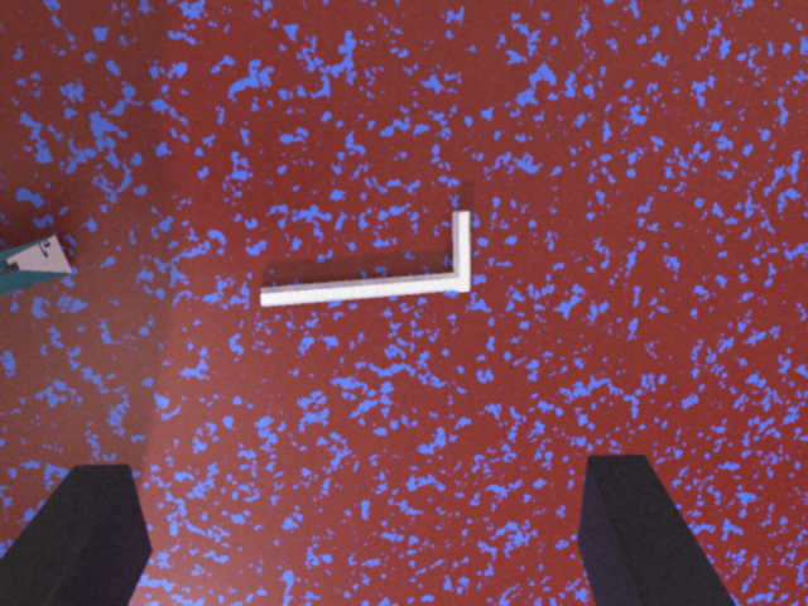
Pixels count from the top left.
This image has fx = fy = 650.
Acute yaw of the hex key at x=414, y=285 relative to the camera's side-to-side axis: 2 degrees
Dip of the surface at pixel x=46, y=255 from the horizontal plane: 90 degrees
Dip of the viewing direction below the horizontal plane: 71 degrees
